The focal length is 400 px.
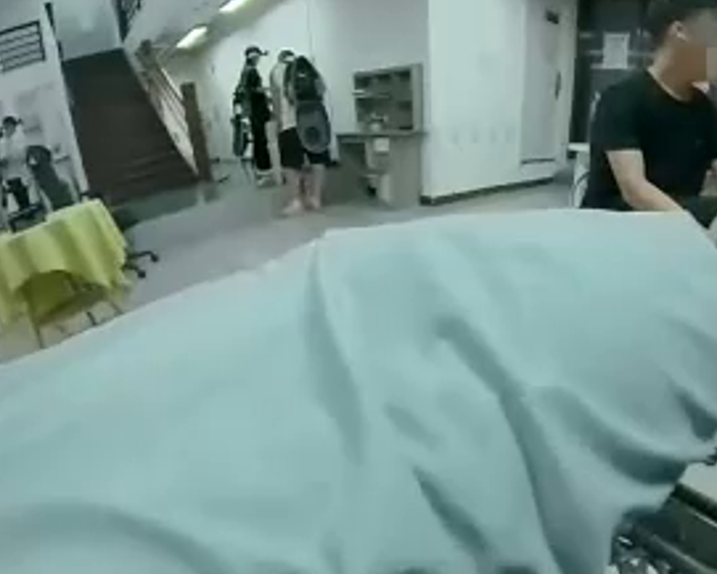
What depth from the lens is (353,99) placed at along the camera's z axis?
4266mm

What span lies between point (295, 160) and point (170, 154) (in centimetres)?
266.5

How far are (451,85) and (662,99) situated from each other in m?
3.087

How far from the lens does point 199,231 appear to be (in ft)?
12.531

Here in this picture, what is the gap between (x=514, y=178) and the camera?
4.586 metres

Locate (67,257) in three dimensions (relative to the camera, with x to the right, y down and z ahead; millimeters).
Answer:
(-1231, -180, 1575)

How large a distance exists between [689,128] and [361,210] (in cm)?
320.8

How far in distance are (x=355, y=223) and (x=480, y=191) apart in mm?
1610

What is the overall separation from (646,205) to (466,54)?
339.4 cm

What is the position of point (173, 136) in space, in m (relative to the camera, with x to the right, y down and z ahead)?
(-2.714, -2.300, 5.845)

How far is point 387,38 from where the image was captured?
3.714m

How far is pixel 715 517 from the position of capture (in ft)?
0.640

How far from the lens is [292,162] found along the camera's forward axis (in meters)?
4.035

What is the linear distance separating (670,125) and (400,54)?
3251 millimetres

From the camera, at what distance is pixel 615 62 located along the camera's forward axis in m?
4.308

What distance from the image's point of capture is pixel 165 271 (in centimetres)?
300.2

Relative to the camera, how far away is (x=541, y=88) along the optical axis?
4.404 metres

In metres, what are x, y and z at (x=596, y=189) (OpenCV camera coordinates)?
(0.704, -0.330, 1.112)
